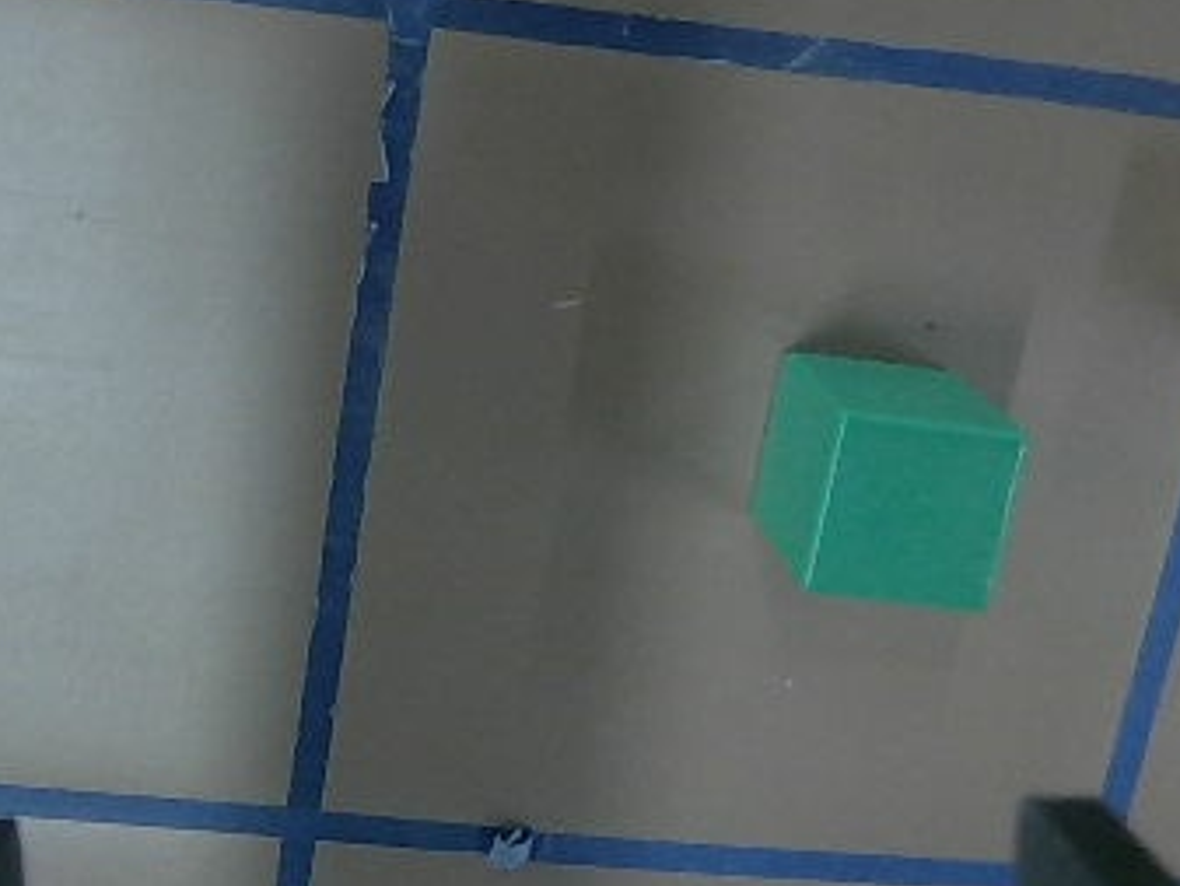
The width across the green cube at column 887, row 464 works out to 0.064 metres.
